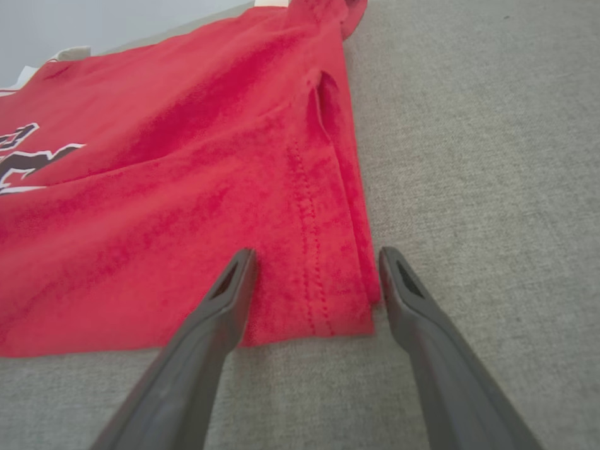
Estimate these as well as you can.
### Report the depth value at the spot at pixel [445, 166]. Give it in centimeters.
11.1

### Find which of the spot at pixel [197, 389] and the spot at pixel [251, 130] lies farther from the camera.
spot at pixel [251, 130]

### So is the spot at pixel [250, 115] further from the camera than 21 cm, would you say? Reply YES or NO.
NO

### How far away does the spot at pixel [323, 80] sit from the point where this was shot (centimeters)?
12.7

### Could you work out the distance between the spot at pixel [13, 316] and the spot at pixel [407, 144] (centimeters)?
16.7

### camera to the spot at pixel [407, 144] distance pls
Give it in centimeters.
12.1

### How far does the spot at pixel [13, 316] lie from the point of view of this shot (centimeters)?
12.4

